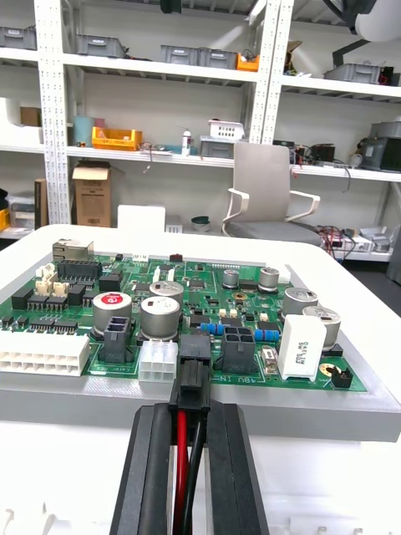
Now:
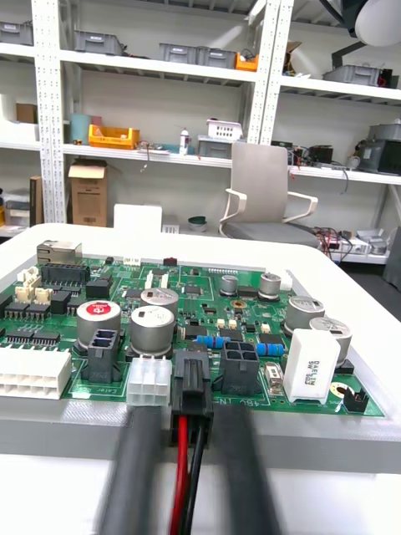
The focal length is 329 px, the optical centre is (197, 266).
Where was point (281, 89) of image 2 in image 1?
[282, 88]
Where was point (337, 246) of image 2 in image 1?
[340, 244]
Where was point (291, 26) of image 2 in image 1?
[292, 25]
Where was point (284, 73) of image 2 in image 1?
[285, 72]
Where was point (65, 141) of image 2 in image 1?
[69, 144]
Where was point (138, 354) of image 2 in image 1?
[148, 339]
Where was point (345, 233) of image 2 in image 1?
[348, 231]
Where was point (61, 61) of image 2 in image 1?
[64, 64]
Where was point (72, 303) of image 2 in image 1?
[87, 295]
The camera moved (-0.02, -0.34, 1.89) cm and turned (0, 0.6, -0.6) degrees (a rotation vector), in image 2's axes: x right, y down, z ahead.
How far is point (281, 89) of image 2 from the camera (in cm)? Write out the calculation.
Match in image 1: (282, 88)
Lens distortion: small
With the camera's turn undone = (282, 88) rotated by (0, -0.6, 0.6) degrees = (280, 89)
Shift in x = 280 - 281 = -1 px, too small to triangulate
Depth by eye: about 245.1 cm
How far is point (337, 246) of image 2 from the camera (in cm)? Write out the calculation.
Match in image 1: (340, 244)
Lens distortion: small
With the camera's turn undone = (340, 244) rotated by (0, -0.6, 0.6) degrees = (336, 246)
Shift in x = 336 - 337 = -1 px, too small to triangulate
Depth by eye: about 279.6 cm
